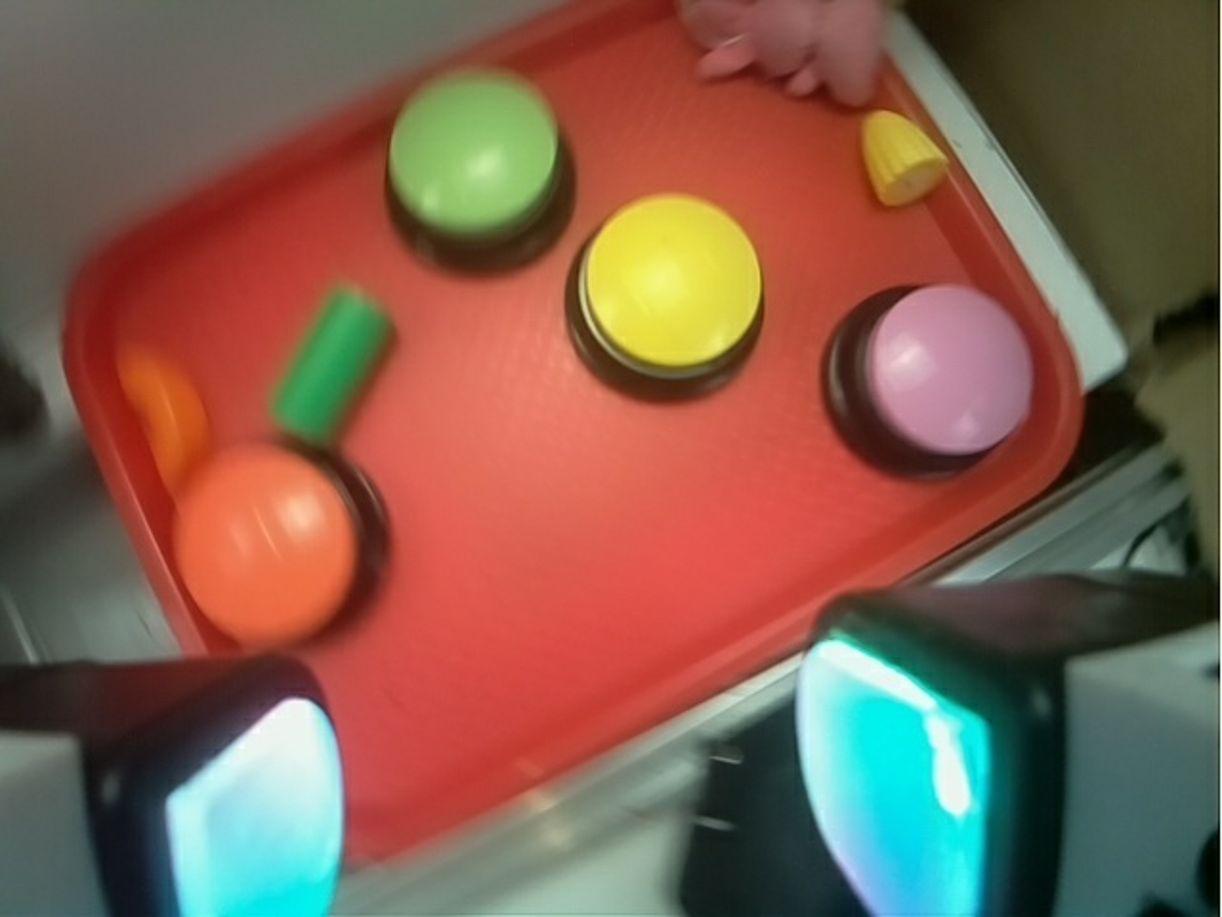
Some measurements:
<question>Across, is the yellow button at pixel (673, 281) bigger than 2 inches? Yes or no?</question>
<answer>Yes</answer>
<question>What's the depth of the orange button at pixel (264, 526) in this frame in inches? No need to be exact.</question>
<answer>11</answer>
